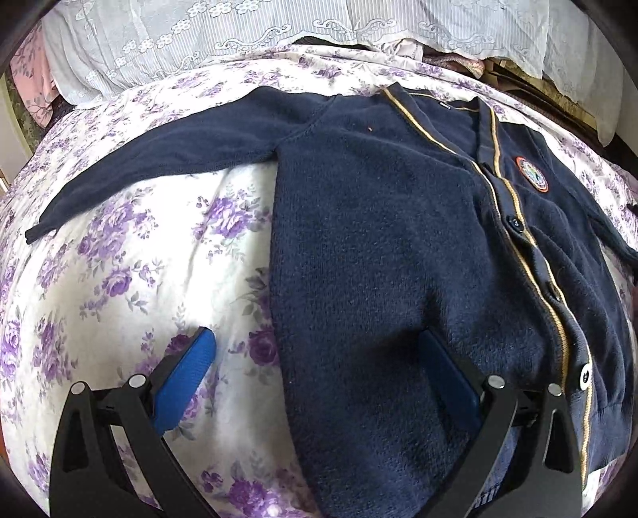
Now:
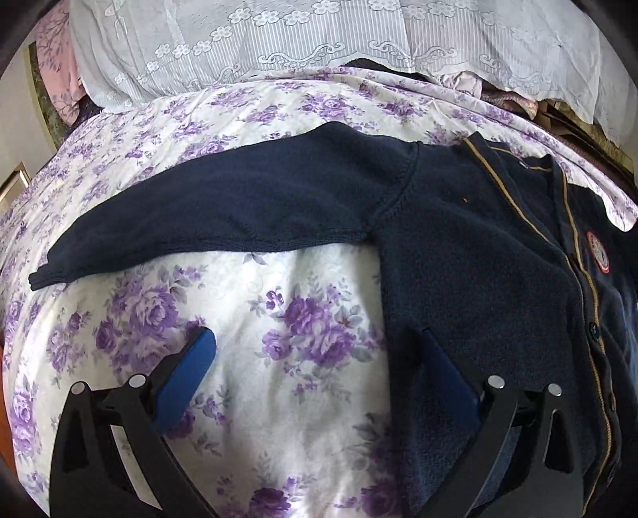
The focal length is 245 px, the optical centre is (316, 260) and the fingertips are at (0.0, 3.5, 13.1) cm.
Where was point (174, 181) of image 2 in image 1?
[140, 142]
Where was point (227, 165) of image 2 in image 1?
[179, 126]
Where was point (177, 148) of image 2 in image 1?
[143, 124]
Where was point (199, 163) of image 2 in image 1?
[159, 128]
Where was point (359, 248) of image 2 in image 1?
[268, 164]
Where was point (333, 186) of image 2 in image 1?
[255, 129]
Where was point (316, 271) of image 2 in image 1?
[233, 182]
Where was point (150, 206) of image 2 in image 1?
[122, 160]
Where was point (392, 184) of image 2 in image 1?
[303, 122]
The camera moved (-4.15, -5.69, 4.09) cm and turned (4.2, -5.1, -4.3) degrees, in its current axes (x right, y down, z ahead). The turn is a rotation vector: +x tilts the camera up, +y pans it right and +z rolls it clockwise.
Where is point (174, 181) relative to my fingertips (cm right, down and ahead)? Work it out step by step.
In image 1: (140, 142)
Lens distortion: too large to triangulate
Depth by eye: about 16.2 cm
Right of the camera: about -11.1 cm
Down from the camera: about -6.2 cm
Offset = (right, down, depth) - fingertips = (-11.1, -6.2, 16.2) - (0.0, 3.5, 13.1) = (-11.1, -9.7, 3.1) cm
Between the fingers? no
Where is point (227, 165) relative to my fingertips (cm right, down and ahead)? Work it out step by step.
In image 1: (179, 126)
Lens distortion: too large to triangulate
Depth by eye: about 17.4 cm
Right of the camera: about -7.0 cm
Down from the camera: about -7.6 cm
Offset = (right, down, depth) - fingertips = (-7.0, -7.6, 17.4) - (0.0, 3.5, 13.1) = (-7.0, -11.1, 4.3) cm
Between the fingers? no
